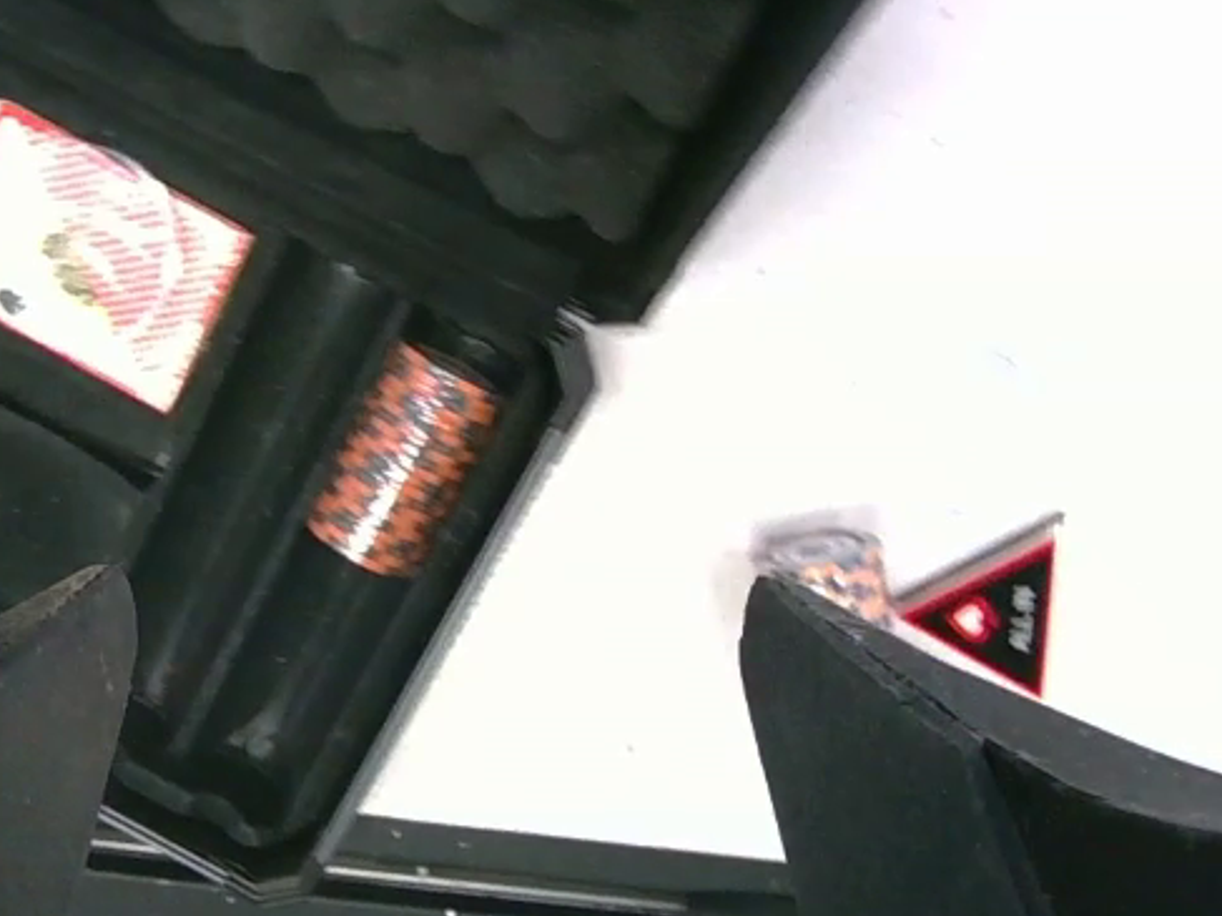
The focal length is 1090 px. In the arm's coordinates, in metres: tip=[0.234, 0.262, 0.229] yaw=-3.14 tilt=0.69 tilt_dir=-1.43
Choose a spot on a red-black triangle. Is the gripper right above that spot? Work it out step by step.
Red-black triangle: at (984, 613)
Where the gripper would land: (512, 401)
Offset right in the picture: about 0.156 m
Offset up in the picture: about -0.071 m
Picture right, in the arm's axes = (cos(yaw), sin(yaw)) = (cos(-3.14), sin(-3.14)) = (-1.000, -0.002)
Picture up, in the arm's axes = (-sin(yaw), cos(yaw)) = (0.002, -1.000)
Move = offset right * picture right + offset up * picture up = 0.156 * (-1.000, -0.002) + (-0.071) * (0.002, -1.000) = (-0.156, 0.071) m
Goal = tip + move = (0.234, 0.262) + (-0.156, 0.071) = (0.078, 0.333) m
Distance to move = sqrt((-0.156)^2 + 0.071^2) = 0.171 m
Lined up (within 0.02 m)? 0.171 >= 0.02, so no
